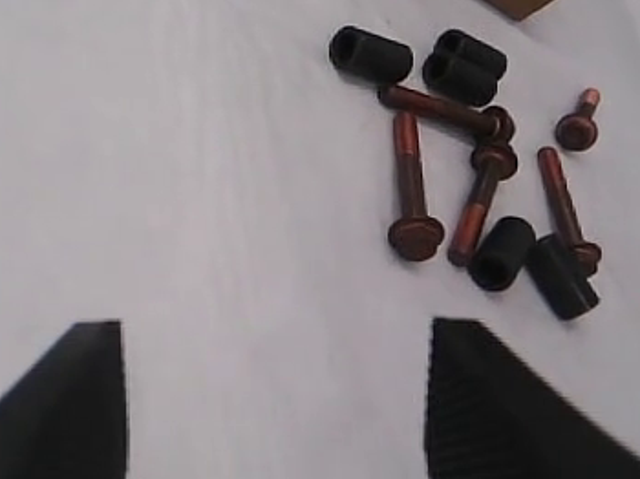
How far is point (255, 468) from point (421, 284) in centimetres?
11.4

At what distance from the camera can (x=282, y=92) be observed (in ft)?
1.092

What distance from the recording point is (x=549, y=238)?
39.3 cm

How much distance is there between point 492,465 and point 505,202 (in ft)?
1.068

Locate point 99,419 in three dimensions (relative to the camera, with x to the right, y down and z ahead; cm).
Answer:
(-2.5, 2.0, 10.3)

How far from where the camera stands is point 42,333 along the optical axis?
223mm

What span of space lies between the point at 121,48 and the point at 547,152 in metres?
0.241

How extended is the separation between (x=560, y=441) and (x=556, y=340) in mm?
308

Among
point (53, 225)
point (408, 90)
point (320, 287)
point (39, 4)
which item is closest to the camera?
point (53, 225)

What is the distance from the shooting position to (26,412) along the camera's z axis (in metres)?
0.091

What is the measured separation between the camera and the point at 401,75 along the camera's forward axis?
0.376 metres

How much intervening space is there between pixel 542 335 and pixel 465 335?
280 millimetres

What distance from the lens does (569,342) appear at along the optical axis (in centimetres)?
39.3

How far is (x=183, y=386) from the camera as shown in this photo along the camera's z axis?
0.805 ft

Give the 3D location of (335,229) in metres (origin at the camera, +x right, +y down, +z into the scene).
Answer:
(0.005, -0.004, 0.319)

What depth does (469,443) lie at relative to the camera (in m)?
0.103

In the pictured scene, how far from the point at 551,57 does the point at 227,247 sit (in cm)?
31.6

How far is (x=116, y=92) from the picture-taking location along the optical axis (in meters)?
0.274

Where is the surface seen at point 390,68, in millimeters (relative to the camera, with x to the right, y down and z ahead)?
(29, -71, 370)

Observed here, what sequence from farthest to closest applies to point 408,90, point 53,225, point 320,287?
point 408,90, point 320,287, point 53,225

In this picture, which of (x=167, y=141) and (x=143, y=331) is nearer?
(x=143, y=331)

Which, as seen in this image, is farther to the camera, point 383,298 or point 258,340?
point 383,298

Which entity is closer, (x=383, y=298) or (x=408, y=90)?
(x=383, y=298)
